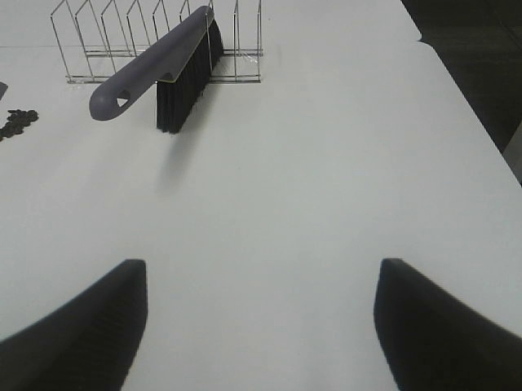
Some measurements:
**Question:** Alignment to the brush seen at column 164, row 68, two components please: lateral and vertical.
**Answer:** 0.102 m left, 0.026 m up

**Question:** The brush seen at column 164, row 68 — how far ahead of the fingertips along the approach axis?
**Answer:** approximately 0.383 m

